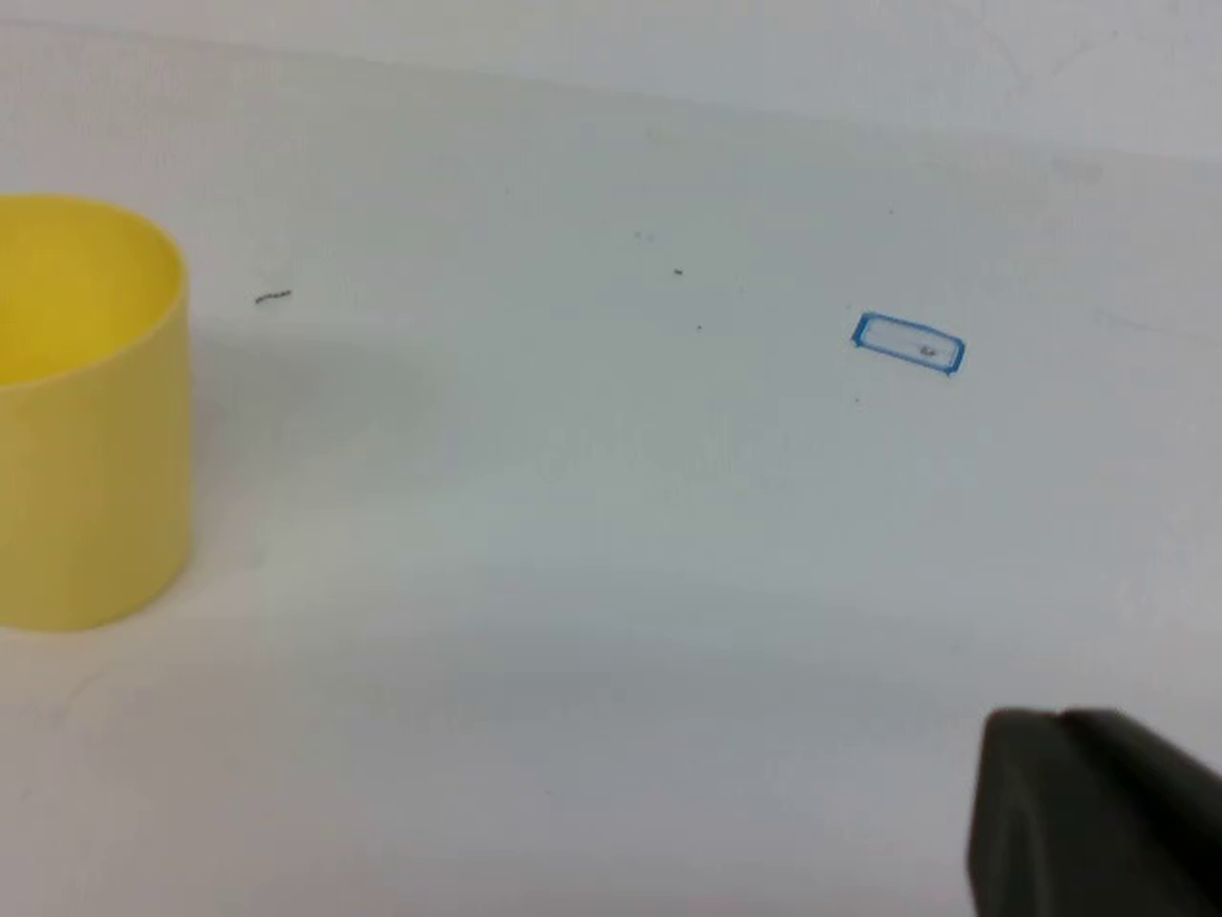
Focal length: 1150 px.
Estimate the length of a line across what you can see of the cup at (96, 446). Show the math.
Physical size: about 10.4 cm
Opposite edges: (96, 201), (96, 625)
Size in pixels = 625 - 201 = 424 px
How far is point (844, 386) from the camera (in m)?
0.40
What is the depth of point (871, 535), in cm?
34.5
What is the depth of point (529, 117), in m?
0.51
